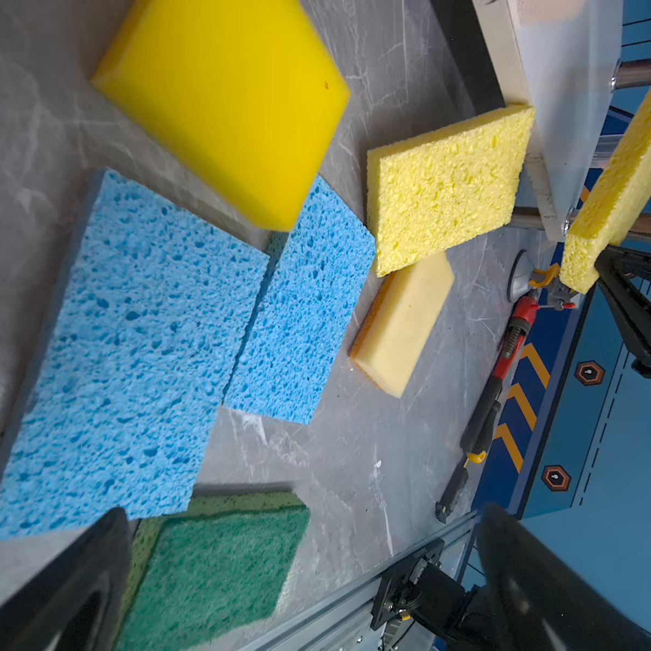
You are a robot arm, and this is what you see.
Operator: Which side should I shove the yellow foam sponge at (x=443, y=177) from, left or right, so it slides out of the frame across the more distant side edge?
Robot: right
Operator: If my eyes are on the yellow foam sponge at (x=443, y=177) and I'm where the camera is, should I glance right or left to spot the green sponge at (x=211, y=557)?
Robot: left
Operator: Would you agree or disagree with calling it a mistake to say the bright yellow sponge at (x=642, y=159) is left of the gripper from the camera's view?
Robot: agree
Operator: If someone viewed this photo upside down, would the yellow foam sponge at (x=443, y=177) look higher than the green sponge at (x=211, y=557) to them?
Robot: no
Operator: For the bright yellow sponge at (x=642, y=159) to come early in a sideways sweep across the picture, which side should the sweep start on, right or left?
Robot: right
